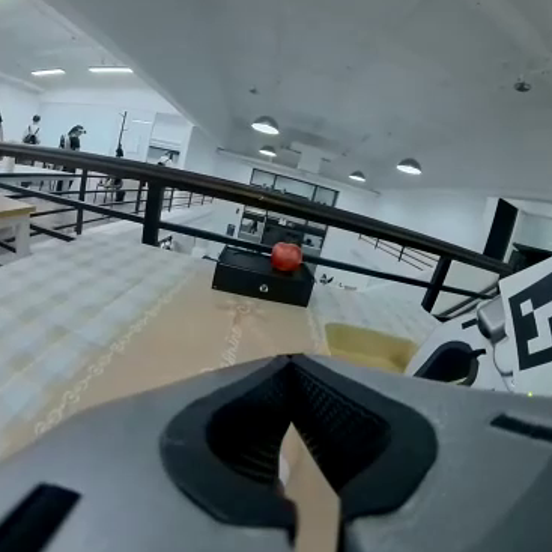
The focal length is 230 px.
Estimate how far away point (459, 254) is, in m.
1.026
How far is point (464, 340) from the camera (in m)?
0.161
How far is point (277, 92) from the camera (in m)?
4.313
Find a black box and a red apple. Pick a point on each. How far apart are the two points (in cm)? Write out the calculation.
Black box: pixel (241, 271), depth ≈ 52.5 cm
Red apple: pixel (288, 256), depth ≈ 57.1 cm
Gap in the image plane ≈ 11.5 cm
Depth gap = 57.1 - 52.5 = 4.6 cm
Distance = √(gap in the image plane² + depth gap²) = √(11.5² + 4.6²) = 12.4 cm
